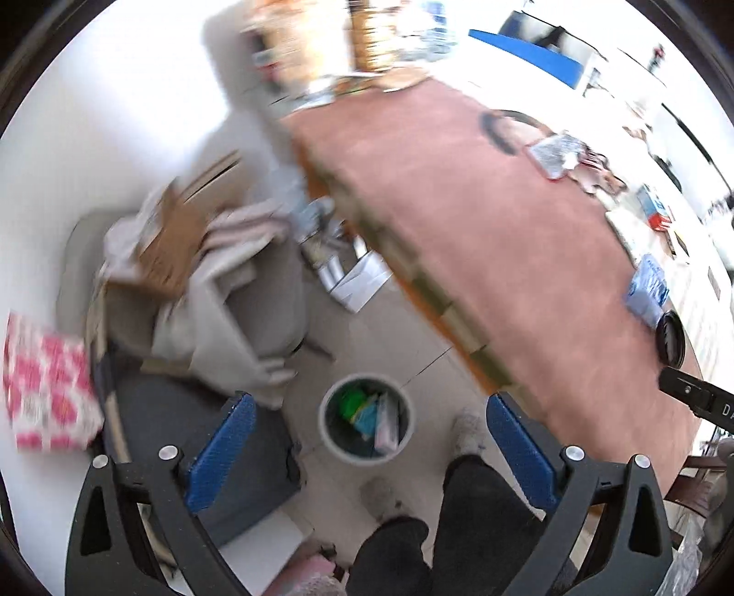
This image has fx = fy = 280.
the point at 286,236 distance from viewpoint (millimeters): 642
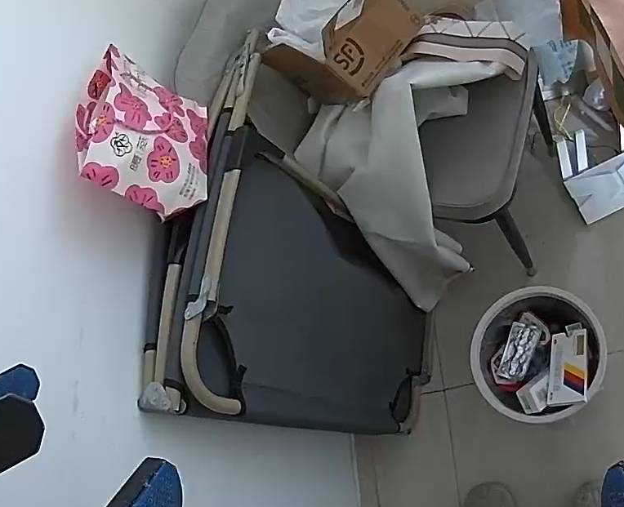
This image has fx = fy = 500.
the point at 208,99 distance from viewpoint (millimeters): 808
